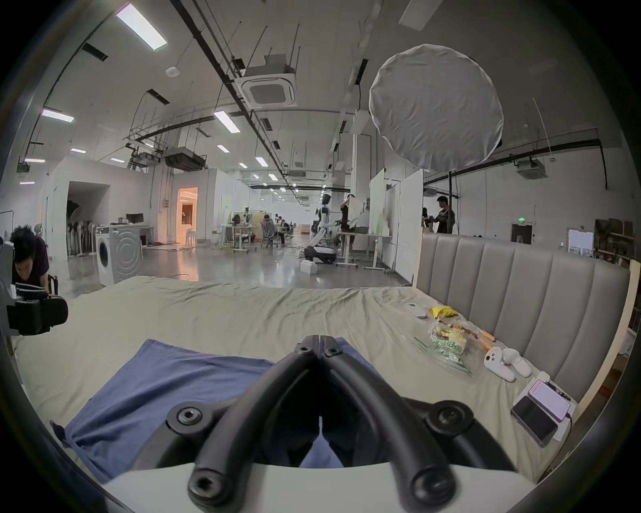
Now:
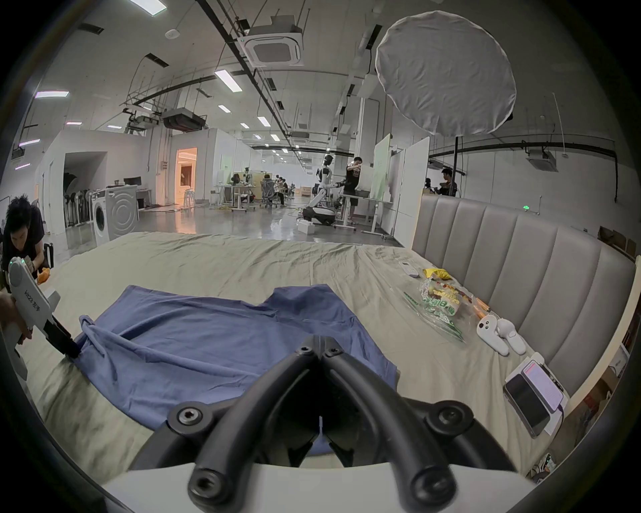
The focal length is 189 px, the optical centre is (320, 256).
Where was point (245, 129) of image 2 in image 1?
[243, 169]
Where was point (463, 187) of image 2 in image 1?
[459, 211]
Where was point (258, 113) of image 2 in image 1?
[256, 153]
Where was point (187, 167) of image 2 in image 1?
[188, 206]
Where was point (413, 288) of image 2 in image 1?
[422, 331]
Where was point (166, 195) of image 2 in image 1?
[167, 233]
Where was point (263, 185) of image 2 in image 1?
[264, 225]
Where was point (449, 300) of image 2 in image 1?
[457, 339]
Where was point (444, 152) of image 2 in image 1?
[437, 178]
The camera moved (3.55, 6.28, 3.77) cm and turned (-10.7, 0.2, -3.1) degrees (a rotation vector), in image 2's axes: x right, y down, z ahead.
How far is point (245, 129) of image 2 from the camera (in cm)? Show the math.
Same point in image 1: (243, 169)
Lens distortion: too large to triangulate
Depth ≈ 636.5 cm
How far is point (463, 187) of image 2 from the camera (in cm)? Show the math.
Same point in image 1: (459, 211)
Lens distortion: too large to triangulate
Depth ≈ 605.5 cm
